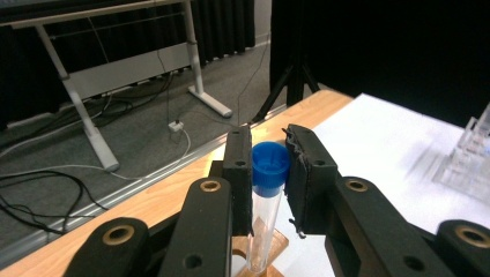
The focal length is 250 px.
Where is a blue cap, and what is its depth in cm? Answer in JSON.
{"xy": [269, 152], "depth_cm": 9.3}
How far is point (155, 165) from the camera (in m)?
1.311
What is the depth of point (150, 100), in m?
1.844
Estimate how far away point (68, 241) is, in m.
0.324
